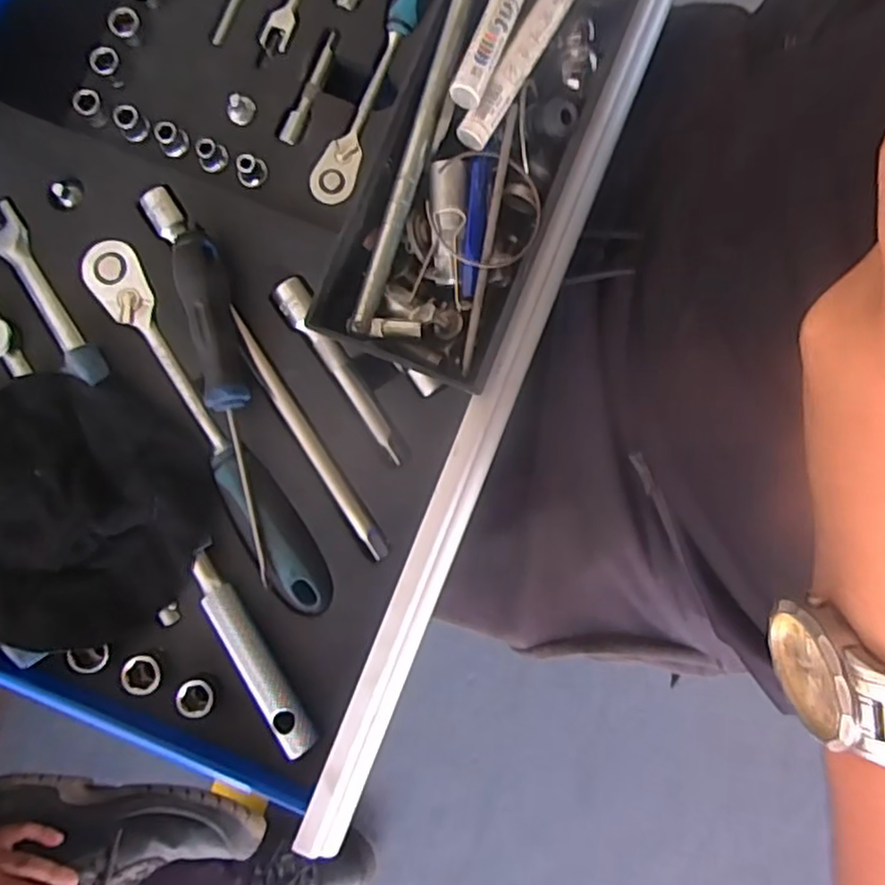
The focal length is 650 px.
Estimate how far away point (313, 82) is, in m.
0.38
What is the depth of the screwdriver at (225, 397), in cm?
35.1
